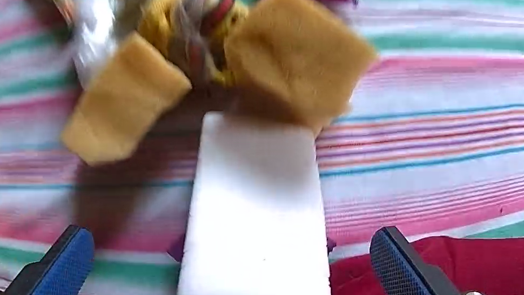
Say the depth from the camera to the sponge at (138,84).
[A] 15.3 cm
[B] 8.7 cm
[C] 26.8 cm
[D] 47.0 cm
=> [A] 15.3 cm
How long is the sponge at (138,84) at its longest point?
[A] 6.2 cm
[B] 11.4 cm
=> [A] 6.2 cm
